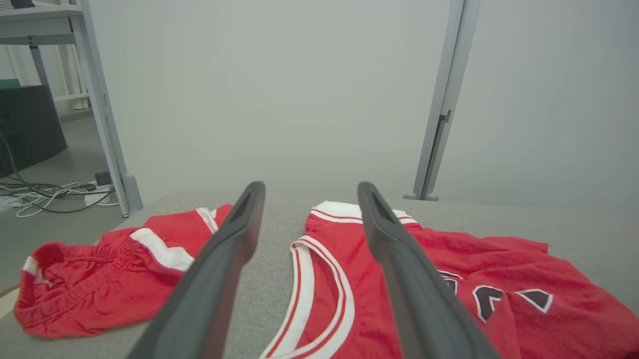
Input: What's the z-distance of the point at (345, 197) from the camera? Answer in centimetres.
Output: It's 49.8cm away.
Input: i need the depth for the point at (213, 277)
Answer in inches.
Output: That's 2.5in.
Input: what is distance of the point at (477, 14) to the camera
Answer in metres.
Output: Depth: 0.581m.
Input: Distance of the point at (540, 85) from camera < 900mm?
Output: yep
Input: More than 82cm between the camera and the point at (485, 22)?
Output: nope
